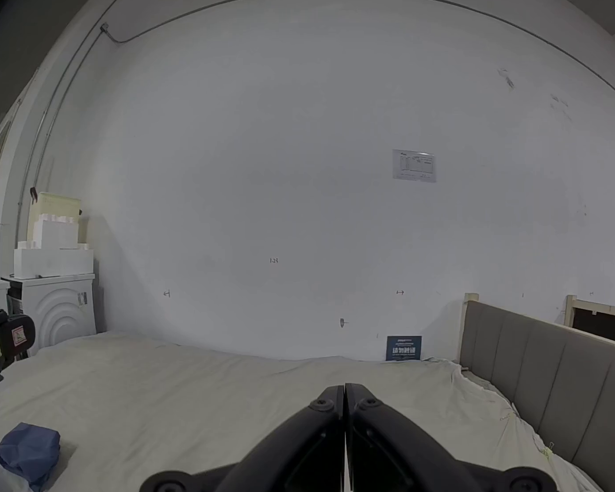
Operator: Which of the surface at (233, 339) and the surface at (232, 359) is the camera farther from? Answer in JSON.
Robot: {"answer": "surface at (233, 339)"}
Operator: Which of the surface at (214, 424) and the surface at (291, 273) is the camera farther from? Answer in JSON.
Robot: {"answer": "surface at (291, 273)"}
Operator: Looking at this photo, what's the depth of the surface at (174, 282)? (Unit: centimetres) Answer in JSON.
Robot: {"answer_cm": 127.5}
Operator: Let me know the depth of the surface at (436, 67). (Unit: centimetres) Answer in JSON.
Robot: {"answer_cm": 116.9}
Operator: The surface at (317, 351) is how far from the camera? (Unit: centimetres) Answer in JSON.
Robot: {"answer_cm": 113.9}
Operator: Could you work out the distance between the surface at (174, 282) and the surface at (232, 359)? (Unit: centimetres) Answer in JSON.
Robot: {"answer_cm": 55.7}
